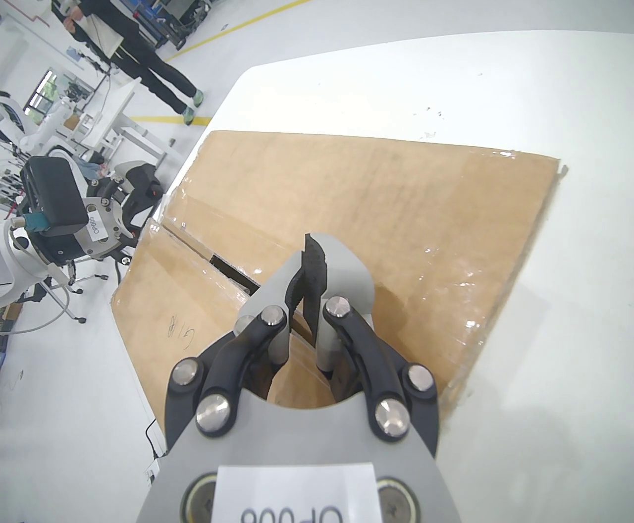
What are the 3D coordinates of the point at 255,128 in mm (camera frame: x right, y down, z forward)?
(-117, -286, 539)

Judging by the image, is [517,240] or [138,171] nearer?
[517,240]

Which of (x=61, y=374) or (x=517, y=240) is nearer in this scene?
(x=517, y=240)

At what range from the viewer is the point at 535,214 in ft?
0.282

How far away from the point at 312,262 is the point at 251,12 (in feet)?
13.140

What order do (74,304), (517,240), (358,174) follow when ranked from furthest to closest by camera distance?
(74,304)
(358,174)
(517,240)

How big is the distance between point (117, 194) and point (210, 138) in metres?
0.145

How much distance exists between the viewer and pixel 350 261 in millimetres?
98

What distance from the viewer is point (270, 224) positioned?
0.162 m

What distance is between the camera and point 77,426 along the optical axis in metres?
1.621

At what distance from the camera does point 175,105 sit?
236.2 cm

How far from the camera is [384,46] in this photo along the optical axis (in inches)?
15.72

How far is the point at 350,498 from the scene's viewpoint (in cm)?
4.3

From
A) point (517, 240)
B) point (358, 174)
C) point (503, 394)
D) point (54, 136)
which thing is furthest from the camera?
point (54, 136)

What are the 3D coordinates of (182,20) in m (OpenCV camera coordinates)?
(-2.091, -3.961, 3.730)

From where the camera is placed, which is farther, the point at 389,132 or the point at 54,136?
the point at 54,136

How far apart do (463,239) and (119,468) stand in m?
2.077

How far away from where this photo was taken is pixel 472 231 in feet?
0.316

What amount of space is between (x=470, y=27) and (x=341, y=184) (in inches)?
62.54

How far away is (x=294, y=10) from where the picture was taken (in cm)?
209.5

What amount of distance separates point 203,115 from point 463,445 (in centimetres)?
285.9

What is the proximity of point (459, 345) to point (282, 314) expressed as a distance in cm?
7.0

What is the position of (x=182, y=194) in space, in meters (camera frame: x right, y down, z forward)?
(-0.128, -0.059, 0.243)
